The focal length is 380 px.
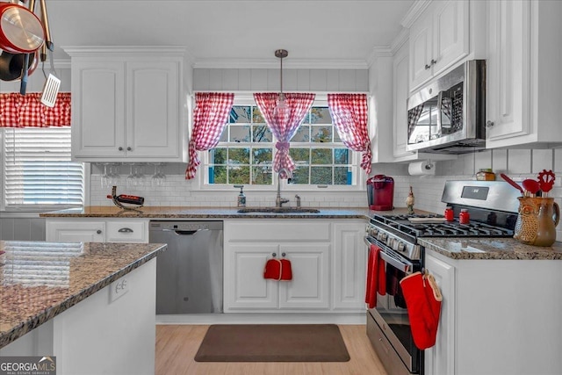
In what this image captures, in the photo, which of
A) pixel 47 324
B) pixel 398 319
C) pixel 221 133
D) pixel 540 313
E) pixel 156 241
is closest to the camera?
pixel 47 324

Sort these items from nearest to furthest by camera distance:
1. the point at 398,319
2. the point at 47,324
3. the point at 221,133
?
1. the point at 47,324
2. the point at 398,319
3. the point at 221,133

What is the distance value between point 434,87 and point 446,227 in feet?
2.75

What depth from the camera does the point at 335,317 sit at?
314cm

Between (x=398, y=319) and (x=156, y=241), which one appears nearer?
(x=398, y=319)

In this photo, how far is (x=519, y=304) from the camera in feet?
5.12

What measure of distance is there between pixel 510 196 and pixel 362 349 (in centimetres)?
142

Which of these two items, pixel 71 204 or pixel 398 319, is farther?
pixel 71 204

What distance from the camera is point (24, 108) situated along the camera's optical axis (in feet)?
12.0

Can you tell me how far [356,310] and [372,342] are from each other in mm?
412

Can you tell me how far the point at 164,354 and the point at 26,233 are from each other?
219 centimetres

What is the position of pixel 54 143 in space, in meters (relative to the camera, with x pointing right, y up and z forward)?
(-2.27, 0.44, 3.81)

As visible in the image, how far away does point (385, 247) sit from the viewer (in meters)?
2.31

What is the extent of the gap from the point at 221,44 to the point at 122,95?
3.24ft

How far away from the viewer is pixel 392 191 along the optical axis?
344cm

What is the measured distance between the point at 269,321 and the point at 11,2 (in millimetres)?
2686

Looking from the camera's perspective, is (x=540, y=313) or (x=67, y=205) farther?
(x=67, y=205)

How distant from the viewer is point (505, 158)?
7.36 feet

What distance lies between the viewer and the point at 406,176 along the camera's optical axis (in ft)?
12.2

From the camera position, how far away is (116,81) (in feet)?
11.1

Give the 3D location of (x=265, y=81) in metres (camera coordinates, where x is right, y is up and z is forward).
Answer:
(-0.15, 1.04, 3.75)

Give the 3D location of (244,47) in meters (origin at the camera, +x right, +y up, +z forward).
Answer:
(-0.32, 1.23, 3.37)

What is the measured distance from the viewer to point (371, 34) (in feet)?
10.1
